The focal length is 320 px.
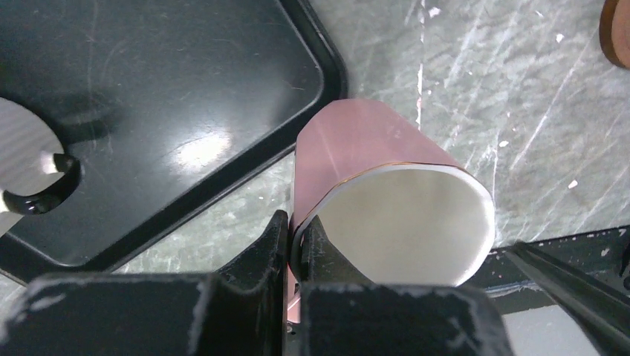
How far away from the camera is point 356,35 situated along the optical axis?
0.24 meters

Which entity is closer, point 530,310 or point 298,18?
point 298,18

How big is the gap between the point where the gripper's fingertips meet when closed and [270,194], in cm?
15.4

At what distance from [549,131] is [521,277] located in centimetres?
19.4

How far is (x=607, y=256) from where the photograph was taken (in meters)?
0.39

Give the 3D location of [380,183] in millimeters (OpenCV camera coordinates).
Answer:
(36, 2, 176)

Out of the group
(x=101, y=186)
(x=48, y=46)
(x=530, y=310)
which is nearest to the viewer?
(x=48, y=46)

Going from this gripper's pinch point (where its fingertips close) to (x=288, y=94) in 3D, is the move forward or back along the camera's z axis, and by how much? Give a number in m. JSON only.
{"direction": "forward", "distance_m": 0.105}

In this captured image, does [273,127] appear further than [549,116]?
No

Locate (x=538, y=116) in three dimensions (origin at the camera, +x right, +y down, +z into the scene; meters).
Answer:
(0.206, -0.059, 0.291)

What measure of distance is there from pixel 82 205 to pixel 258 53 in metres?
0.21

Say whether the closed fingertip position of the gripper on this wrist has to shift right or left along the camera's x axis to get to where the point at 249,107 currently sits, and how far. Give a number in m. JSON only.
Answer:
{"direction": "left", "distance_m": 0.046}

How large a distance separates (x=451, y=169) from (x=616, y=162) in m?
0.34

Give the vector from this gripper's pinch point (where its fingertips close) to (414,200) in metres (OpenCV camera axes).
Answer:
(0.057, -0.007, 0.014)

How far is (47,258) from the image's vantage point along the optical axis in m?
0.30

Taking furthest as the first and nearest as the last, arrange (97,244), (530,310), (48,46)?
(530,310), (97,244), (48,46)

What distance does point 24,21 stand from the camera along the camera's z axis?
0.21 meters

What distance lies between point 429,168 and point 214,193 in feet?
0.67

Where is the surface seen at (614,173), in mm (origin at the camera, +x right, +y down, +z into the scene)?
(316, -7, 334)

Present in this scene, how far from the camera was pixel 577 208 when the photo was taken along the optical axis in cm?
35.1

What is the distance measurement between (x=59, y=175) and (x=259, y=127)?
0.15m

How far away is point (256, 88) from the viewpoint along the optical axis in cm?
25.0

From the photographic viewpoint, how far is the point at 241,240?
32.1 centimetres

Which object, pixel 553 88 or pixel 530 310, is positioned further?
pixel 530 310

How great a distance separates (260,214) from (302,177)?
180 millimetres

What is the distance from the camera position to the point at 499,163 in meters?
0.31

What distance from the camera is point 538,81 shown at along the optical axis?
27.5 cm
